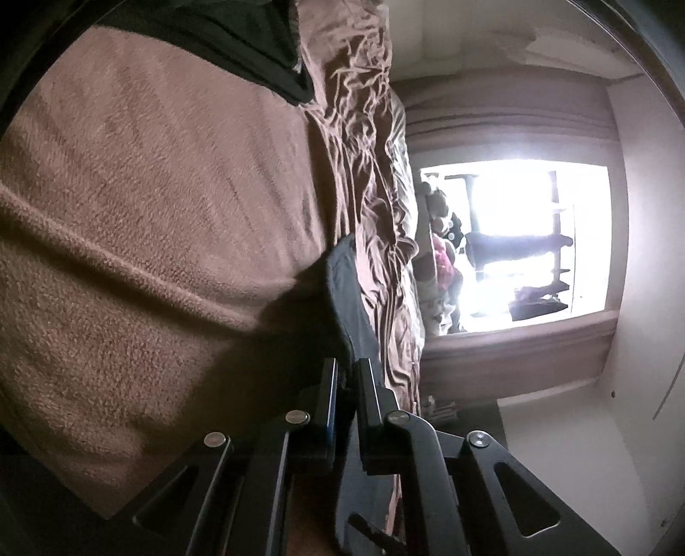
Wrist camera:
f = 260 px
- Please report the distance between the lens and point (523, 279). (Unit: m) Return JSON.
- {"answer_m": 2.04}
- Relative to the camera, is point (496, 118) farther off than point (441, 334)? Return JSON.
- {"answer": false}
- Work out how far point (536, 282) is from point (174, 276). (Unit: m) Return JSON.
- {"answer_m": 2.68}
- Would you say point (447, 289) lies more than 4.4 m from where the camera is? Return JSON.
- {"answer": false}
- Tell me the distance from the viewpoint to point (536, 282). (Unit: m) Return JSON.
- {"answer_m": 2.00}
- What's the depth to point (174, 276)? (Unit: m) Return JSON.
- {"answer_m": 0.11}
